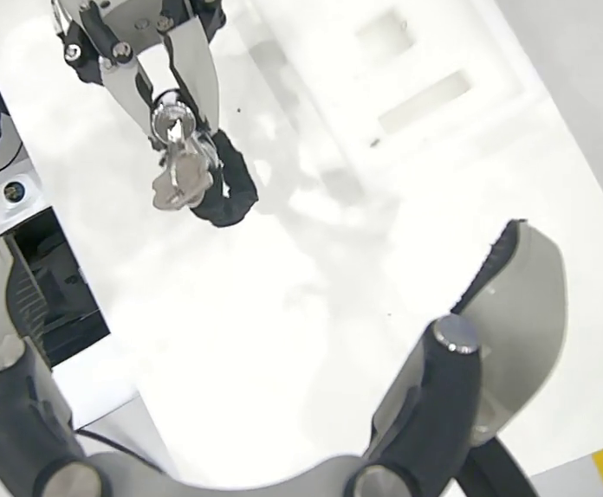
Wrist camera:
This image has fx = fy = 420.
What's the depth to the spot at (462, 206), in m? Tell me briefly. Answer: The distance from the camera to the spot at (462, 206) is 0.489 m.
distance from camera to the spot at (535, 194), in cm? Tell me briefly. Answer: The spot at (535, 194) appears at a camera distance of 48.1 cm.
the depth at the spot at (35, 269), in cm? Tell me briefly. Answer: The distance between the lens and the spot at (35, 269) is 85.5 cm.
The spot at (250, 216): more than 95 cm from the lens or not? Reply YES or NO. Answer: NO.
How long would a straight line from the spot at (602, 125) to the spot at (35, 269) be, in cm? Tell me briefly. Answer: The real-world distance between the spot at (602, 125) and the spot at (35, 269) is approximately 140.7 cm.
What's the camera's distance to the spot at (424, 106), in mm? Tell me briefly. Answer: In camera coordinates, the spot at (424, 106) has a depth of 450 mm.
